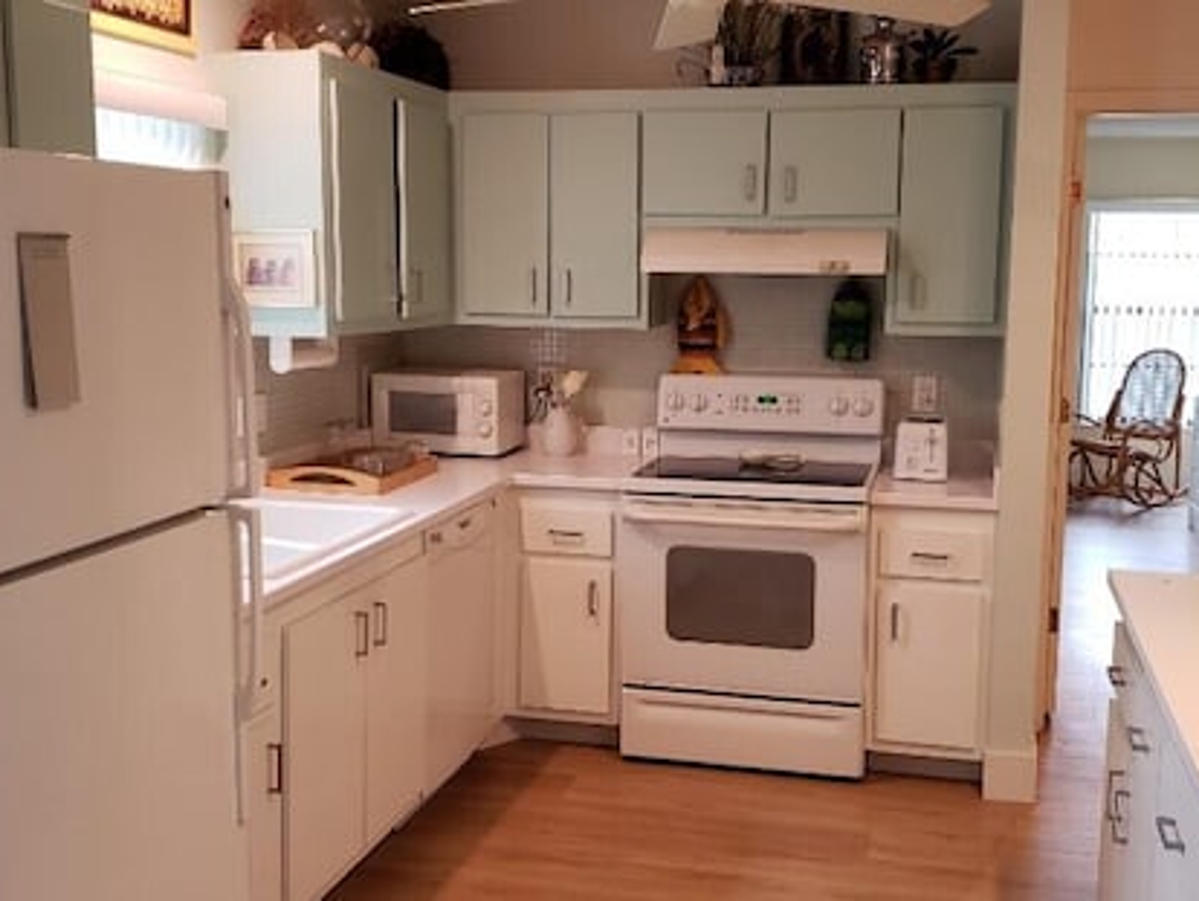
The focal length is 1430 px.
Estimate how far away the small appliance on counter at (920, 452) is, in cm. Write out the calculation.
Endpoints: (921, 415), (921, 481)
True span ≈ 19.5 cm
Span in the image = 481 - 415 = 66 px
Depth = focal length × true span / span in the image = 1430 × 19.5 / 66 = 422.5 cm
